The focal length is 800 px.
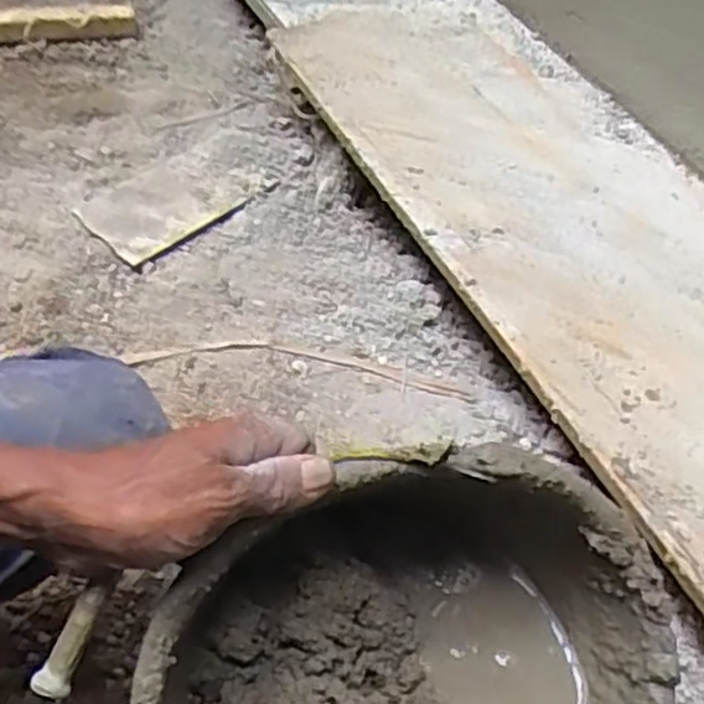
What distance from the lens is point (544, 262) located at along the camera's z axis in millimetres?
845

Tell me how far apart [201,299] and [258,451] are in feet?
1.73

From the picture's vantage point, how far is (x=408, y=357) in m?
0.84

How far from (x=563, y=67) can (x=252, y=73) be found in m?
0.47

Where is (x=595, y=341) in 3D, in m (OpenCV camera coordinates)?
(0.235, -0.010, 0.768)

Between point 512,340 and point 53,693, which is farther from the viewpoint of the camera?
point 512,340

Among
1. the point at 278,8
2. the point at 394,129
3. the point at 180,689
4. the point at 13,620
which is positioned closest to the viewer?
the point at 180,689

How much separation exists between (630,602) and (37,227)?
803 millimetres

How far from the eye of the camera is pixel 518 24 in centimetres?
114.4

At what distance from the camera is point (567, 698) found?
51.2 cm

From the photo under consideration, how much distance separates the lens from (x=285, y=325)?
0.88 meters

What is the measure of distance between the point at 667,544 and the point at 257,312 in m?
0.49

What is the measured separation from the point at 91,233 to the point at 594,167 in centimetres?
60.7

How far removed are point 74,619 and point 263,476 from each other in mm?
114

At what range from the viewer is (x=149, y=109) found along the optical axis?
3.902 ft

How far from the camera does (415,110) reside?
39.62 inches

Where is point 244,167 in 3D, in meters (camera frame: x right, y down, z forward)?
(-0.146, -0.250, 1.088)

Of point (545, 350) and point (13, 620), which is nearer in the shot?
point (13, 620)

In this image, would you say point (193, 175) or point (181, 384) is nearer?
point (181, 384)

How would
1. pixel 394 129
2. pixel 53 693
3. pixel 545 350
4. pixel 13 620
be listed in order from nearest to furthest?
pixel 53 693
pixel 13 620
pixel 545 350
pixel 394 129

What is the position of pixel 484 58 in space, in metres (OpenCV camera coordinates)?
(0.179, -0.397, 1.076)

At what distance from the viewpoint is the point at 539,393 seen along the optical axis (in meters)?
0.73

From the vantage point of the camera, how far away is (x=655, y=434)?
2.306 feet
